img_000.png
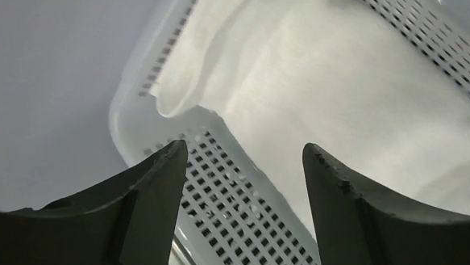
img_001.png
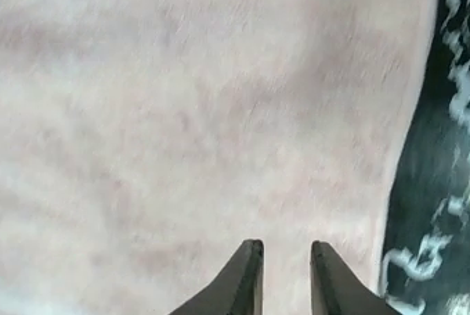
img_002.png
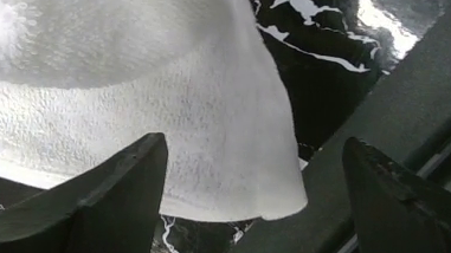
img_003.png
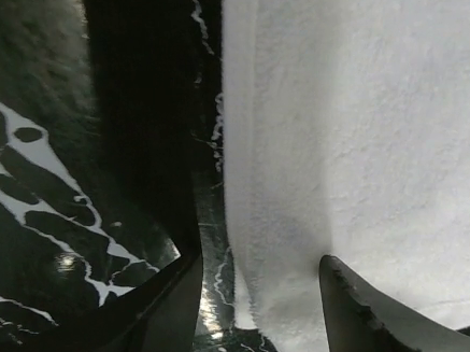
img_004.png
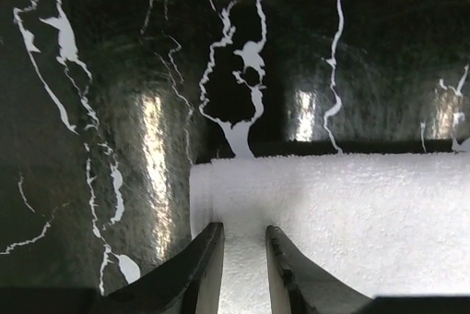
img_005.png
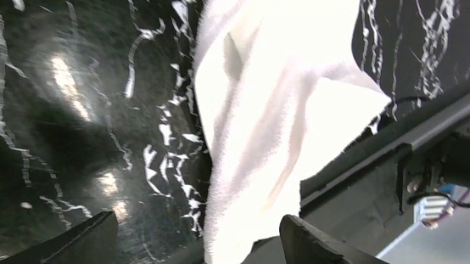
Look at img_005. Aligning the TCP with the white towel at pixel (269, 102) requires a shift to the right.
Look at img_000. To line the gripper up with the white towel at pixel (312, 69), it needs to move 5 cm right.
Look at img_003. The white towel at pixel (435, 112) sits 12 cm from the camera.
